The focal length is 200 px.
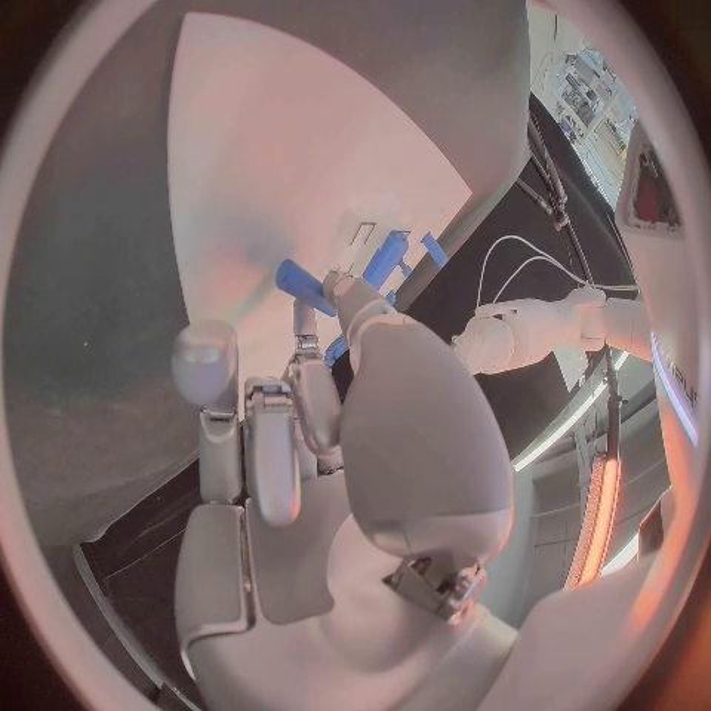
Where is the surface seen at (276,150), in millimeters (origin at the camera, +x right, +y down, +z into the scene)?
(-31, -70, 65)

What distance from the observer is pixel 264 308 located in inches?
5.70

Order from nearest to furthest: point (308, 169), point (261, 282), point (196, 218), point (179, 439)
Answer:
point (196, 218) → point (308, 169) → point (261, 282) → point (179, 439)

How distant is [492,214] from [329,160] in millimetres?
734

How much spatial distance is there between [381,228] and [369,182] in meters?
0.04

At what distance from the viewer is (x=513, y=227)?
1.618 ft

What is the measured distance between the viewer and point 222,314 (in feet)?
0.38

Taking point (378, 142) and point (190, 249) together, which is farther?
point (378, 142)

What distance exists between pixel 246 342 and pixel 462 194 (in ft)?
1.08

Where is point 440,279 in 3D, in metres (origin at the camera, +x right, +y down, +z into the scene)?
(0.358, -0.237, 0.711)

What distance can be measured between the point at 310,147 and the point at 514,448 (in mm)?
1335

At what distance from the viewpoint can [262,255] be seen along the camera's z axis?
0.11 metres

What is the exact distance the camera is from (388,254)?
162 millimetres

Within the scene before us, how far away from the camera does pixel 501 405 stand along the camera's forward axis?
863mm

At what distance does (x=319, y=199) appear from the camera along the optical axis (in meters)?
0.10

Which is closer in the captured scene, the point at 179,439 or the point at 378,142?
the point at 378,142

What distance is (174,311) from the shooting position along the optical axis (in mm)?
87

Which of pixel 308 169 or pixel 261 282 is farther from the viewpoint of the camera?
pixel 261 282

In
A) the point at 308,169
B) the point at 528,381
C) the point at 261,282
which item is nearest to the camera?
the point at 308,169

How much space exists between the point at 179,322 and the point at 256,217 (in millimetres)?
69

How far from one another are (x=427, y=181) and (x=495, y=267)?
2.038 feet

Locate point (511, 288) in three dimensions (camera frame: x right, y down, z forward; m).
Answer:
(0.582, -0.192, 0.559)

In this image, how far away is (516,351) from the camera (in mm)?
295
